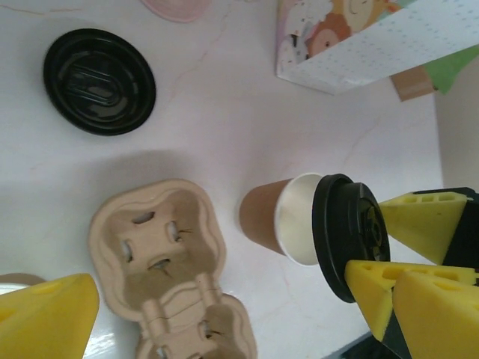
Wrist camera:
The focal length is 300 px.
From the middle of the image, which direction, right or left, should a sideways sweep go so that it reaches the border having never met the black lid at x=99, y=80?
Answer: right
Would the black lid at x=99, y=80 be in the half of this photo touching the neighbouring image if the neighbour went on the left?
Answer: yes
